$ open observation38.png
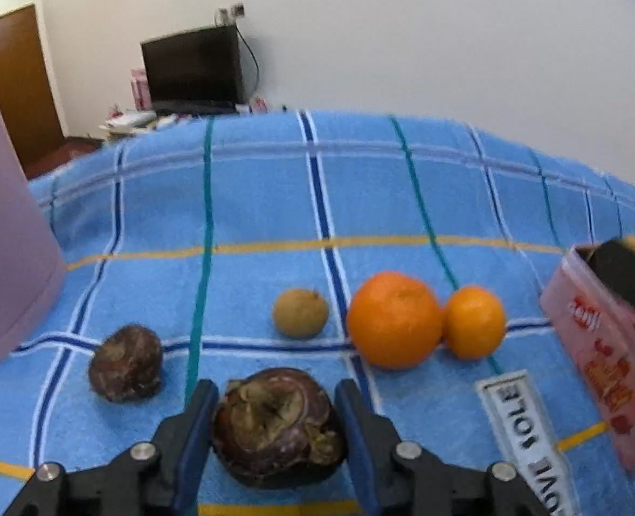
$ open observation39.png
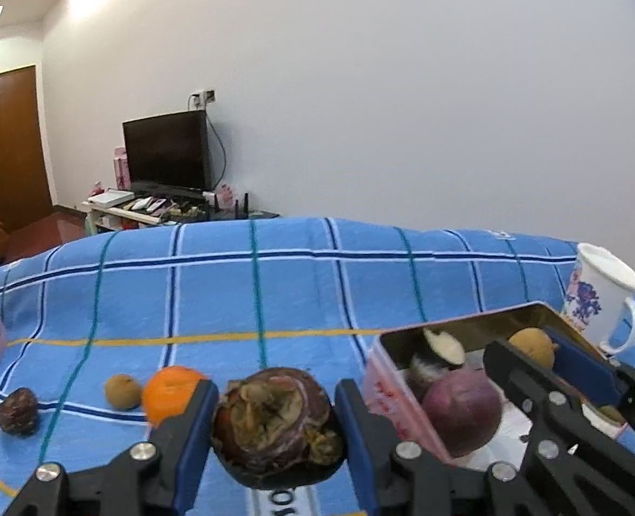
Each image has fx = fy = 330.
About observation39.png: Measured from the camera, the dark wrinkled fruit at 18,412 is 13cm away.
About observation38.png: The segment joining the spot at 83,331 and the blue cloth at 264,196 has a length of 15cm.
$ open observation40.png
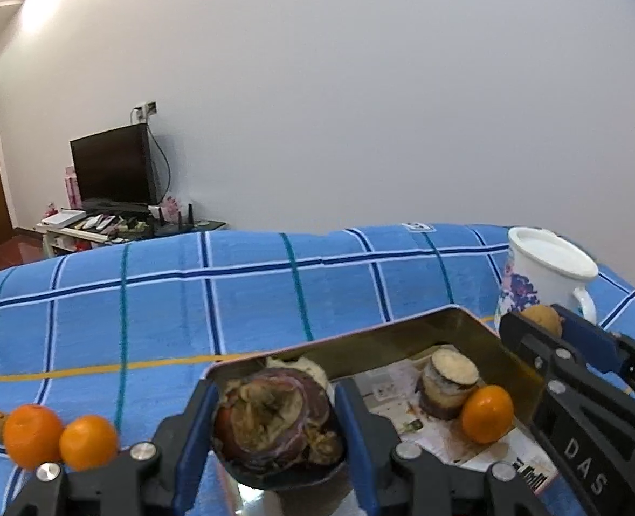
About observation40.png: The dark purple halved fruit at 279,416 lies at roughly 9cm from the camera.
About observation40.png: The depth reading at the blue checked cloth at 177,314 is 26cm.
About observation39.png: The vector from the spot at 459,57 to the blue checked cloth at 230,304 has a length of 123cm.
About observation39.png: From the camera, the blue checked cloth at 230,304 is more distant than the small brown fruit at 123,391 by 10cm.
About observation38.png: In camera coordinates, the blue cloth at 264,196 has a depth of 23cm.
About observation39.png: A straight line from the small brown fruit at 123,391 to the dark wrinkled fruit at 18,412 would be 8cm long.
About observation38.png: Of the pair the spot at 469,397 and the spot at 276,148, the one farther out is the spot at 276,148.
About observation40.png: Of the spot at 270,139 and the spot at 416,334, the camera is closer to the spot at 416,334.
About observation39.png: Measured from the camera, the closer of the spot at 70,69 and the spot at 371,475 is the spot at 371,475.
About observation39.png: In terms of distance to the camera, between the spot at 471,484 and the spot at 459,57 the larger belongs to the spot at 459,57.
